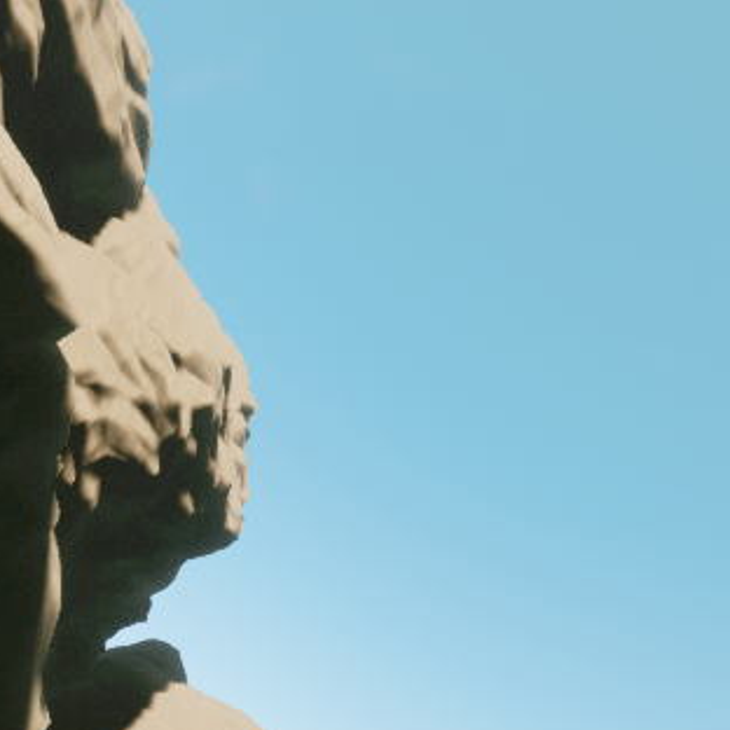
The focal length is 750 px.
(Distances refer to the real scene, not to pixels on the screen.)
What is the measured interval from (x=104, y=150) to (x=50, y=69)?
575cm

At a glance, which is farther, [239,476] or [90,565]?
[239,476]

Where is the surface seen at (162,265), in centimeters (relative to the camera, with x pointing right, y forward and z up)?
(-1312, 4634, 615)

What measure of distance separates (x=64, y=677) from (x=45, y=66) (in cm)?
3524

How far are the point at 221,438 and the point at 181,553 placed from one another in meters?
8.98

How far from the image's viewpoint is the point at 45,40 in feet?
131

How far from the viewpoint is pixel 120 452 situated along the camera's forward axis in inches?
1346

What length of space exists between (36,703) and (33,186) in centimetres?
1990

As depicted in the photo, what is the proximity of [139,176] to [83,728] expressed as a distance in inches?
1369

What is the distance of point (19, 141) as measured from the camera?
38172 millimetres

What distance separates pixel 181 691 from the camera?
41.7 metres

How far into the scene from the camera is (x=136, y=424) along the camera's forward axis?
35.1 meters

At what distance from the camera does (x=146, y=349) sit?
121ft

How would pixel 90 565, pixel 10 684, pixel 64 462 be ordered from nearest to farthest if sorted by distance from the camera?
pixel 10 684 → pixel 64 462 → pixel 90 565

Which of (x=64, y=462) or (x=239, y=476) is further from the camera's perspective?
(x=239, y=476)

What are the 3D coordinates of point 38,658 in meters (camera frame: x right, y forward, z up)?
(-13.30, 27.63, -11.91)

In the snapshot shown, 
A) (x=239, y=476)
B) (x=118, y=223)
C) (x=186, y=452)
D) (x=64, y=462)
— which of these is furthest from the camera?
(x=239, y=476)

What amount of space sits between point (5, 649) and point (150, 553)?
16.4 m

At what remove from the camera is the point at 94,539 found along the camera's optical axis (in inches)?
1480

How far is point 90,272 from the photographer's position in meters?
38.3

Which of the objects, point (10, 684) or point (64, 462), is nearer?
point (10, 684)

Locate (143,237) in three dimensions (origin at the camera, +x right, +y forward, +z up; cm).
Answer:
(-1493, 4835, 827)

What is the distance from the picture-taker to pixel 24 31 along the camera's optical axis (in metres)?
36.5
